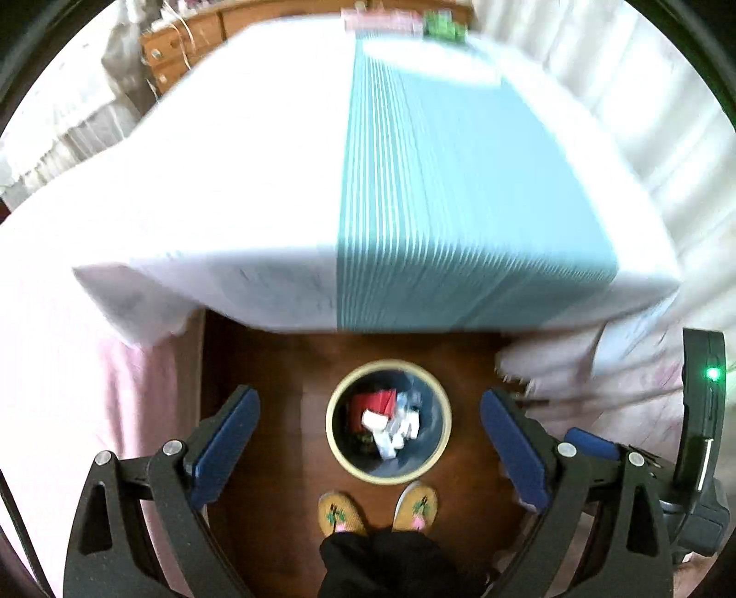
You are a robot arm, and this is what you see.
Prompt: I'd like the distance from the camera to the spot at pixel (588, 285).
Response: 18.4cm.

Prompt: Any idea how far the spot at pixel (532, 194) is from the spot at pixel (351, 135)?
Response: 14.6cm.

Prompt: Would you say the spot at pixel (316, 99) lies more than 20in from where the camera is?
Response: Nope.

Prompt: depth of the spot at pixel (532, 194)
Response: 17.9cm.

